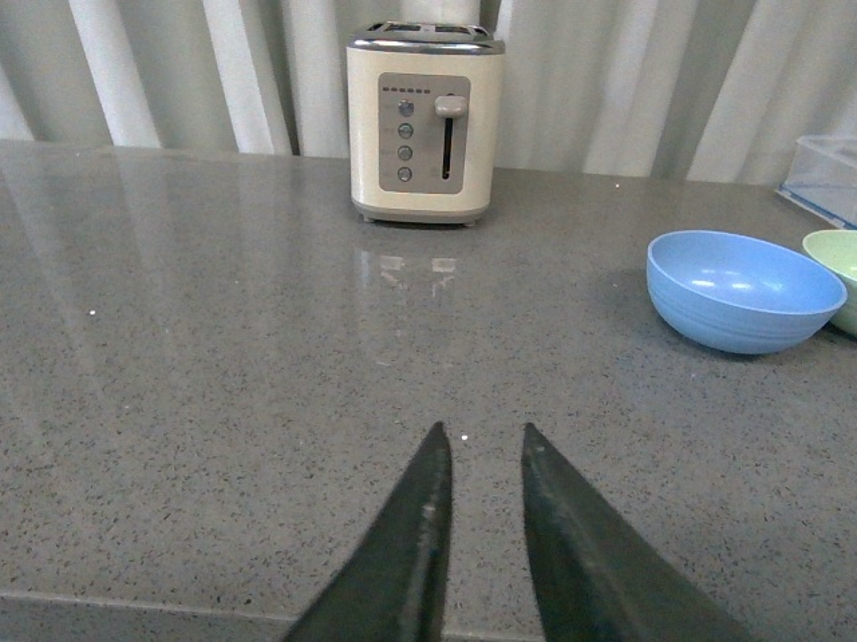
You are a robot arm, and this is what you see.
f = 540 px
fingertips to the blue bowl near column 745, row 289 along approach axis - 0.335 m
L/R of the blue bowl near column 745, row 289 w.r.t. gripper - right
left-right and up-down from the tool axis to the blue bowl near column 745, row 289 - right: 0.265 m, then down: 0.130 m
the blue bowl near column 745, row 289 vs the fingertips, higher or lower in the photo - higher
